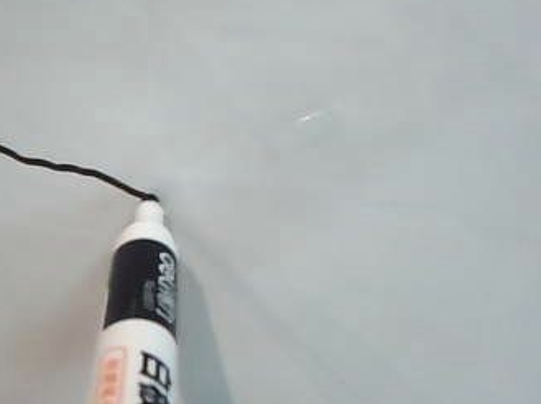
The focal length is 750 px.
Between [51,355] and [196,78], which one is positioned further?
[51,355]

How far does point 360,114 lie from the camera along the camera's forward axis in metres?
0.154

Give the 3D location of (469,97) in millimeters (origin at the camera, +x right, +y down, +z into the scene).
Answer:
(36, -19, 144)

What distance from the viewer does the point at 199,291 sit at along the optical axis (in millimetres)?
196

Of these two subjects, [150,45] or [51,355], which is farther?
[51,355]

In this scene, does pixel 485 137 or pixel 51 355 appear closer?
pixel 485 137

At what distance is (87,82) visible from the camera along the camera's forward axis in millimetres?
177

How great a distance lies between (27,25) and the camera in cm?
17.6

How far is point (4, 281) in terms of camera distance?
0.752ft

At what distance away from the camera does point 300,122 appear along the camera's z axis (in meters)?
0.160

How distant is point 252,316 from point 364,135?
0.201ft

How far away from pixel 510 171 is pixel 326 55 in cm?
4.1

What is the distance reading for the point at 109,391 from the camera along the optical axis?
109mm

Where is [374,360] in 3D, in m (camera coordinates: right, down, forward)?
(0.025, 0.038, 0.184)

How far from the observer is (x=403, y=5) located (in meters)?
0.140

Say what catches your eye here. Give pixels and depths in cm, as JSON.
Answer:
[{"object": "pen", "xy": [138, 386], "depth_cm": 11.0}, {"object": "board", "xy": [388, 68], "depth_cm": 14.7}]

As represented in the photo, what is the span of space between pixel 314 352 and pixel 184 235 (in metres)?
0.044
